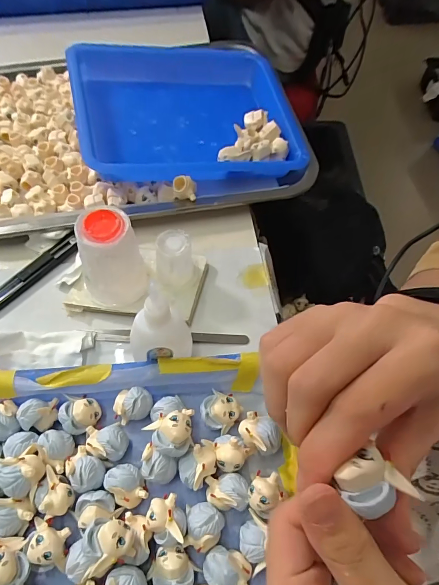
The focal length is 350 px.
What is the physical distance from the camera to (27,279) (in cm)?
30.3

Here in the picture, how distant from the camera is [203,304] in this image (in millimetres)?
309

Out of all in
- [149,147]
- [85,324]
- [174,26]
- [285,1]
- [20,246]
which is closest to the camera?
[85,324]

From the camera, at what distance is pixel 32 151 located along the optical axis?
38.4 cm

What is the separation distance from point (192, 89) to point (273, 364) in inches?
15.64

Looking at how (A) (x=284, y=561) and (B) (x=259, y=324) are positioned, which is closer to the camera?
(A) (x=284, y=561)

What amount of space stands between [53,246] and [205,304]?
150 millimetres

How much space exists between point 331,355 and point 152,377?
13.9cm

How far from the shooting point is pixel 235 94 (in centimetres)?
46.6

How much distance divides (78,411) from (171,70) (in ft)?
1.25

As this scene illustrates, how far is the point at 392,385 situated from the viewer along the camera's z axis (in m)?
0.13

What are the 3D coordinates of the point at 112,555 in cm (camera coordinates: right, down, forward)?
(-5.8, 14.4, 15.6)

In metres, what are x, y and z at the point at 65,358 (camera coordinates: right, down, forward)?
(-0.123, 0.055, 0.258)

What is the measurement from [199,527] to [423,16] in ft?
9.07

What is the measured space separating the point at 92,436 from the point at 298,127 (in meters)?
0.37

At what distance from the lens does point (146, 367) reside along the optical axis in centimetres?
23.6

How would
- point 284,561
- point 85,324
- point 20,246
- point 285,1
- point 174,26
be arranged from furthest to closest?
point 285,1 > point 174,26 > point 20,246 > point 85,324 > point 284,561

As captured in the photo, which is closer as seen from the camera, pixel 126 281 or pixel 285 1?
pixel 126 281

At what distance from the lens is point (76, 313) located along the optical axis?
290mm

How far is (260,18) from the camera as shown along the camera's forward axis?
2.920ft

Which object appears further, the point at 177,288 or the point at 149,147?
the point at 149,147

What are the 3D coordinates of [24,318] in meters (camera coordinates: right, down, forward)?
(-0.168, 0.025, 0.286)

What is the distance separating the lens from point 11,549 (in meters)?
0.16
